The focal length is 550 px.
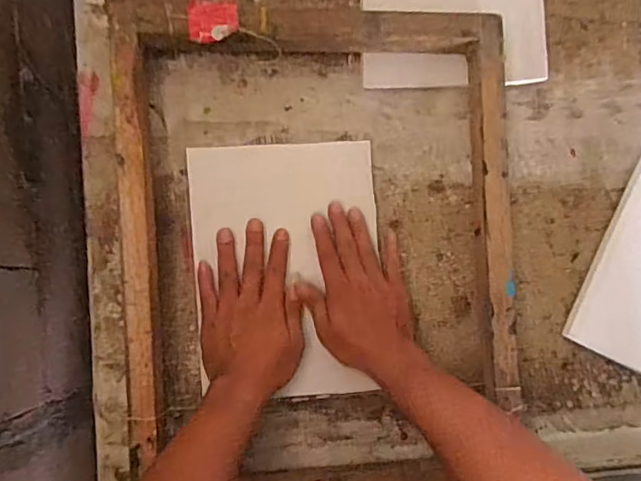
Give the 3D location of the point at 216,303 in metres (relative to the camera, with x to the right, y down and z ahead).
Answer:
(-0.107, 0.067, 0.577)

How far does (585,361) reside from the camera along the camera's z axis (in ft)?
2.005

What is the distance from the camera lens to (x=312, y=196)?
594 mm

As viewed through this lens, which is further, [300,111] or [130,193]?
[300,111]

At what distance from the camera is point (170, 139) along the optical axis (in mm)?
607

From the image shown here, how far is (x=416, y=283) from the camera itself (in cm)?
61.4

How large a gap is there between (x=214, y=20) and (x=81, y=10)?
0.150 meters

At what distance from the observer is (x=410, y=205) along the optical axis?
619 millimetres

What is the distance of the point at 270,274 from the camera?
0.586 meters

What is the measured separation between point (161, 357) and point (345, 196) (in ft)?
0.838

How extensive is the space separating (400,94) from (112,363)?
16.74 inches

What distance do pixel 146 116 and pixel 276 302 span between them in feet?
0.783

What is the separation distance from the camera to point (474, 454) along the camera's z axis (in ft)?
1.500

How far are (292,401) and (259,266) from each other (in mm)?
151

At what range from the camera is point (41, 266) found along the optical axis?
0.971 metres

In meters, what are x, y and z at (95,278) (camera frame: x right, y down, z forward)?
(-0.234, 0.042, 0.591)

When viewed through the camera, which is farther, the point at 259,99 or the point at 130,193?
the point at 259,99

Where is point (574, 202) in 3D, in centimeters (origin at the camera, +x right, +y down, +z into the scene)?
(29.4, -4.3, 62.4)

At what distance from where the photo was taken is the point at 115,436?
57.9cm

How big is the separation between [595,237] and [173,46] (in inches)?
20.15
